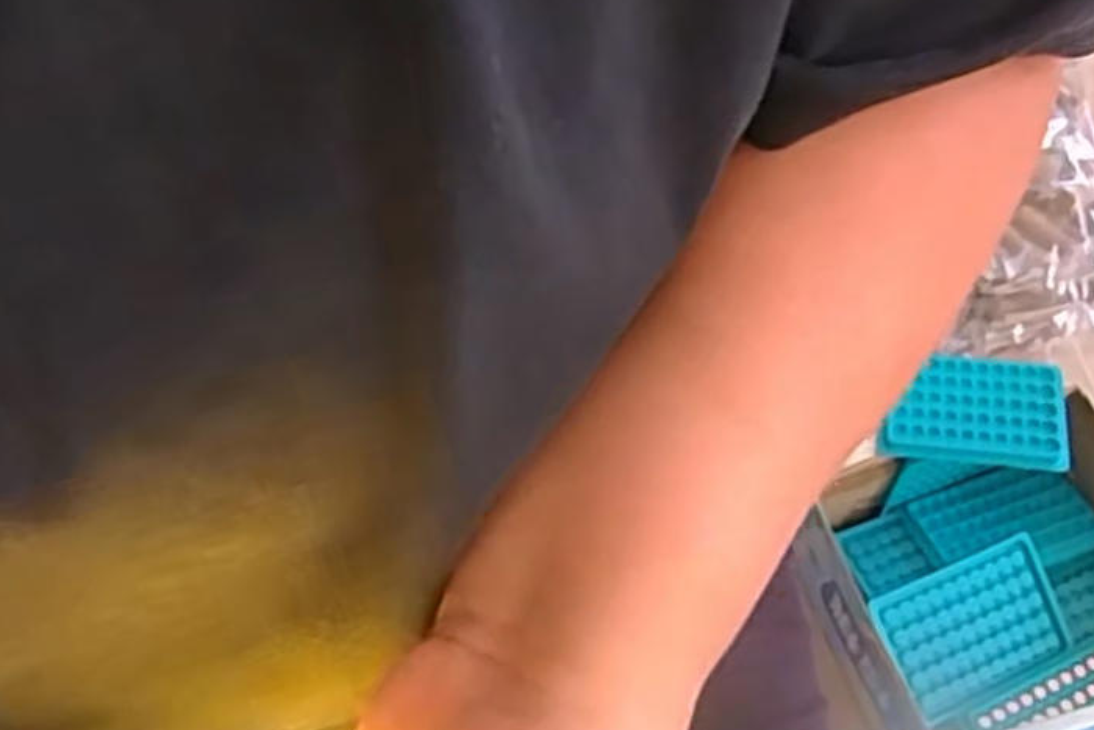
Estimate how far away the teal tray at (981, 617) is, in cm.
81.4
